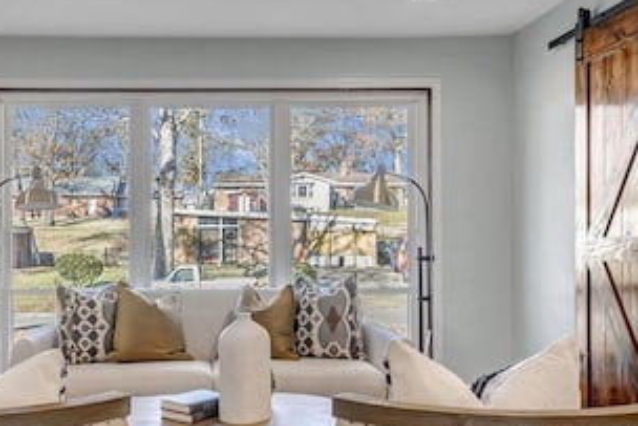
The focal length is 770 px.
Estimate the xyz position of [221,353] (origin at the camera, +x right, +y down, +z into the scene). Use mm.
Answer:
(-322, 465, 2516)

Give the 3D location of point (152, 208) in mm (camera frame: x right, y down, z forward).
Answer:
(-1049, -29, 4787)

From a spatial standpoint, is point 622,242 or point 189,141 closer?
point 622,242

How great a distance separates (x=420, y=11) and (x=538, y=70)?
2.66ft

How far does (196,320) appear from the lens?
4367 mm

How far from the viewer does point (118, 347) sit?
3992 mm

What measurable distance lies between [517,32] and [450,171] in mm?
914

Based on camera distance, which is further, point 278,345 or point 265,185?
point 265,185

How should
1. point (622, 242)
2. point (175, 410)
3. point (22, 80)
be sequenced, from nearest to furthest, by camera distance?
point (175, 410), point (622, 242), point (22, 80)

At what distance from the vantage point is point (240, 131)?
194 inches

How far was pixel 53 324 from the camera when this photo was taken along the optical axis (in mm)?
4104

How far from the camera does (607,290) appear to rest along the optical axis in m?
3.87

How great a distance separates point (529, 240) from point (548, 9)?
1294 millimetres

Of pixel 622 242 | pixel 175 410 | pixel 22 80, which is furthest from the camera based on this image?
pixel 22 80

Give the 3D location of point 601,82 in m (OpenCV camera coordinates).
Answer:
(1.30, -0.60, 4.00)

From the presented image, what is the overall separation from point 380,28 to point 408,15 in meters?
0.28

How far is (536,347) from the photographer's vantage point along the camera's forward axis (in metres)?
4.69

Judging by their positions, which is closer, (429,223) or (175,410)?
(175,410)

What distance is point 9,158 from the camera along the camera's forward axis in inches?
184

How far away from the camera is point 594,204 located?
4.01 meters

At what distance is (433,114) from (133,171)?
1.91 meters

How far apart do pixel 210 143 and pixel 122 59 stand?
0.75 metres

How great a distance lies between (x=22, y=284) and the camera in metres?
4.65
